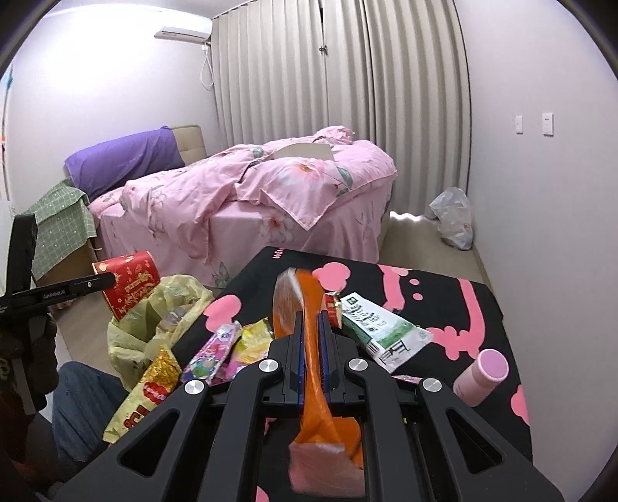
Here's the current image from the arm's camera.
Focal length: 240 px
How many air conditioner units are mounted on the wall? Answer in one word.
One
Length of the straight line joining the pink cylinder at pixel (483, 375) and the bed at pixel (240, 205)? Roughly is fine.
67cm.
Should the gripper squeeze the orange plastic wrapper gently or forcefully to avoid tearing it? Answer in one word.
Gently
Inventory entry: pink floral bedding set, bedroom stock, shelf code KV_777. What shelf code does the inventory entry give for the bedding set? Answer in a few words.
Shelf code KV_777
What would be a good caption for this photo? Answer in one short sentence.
A gripper holds an orange wrapper over a black and pink table in a bedroom.
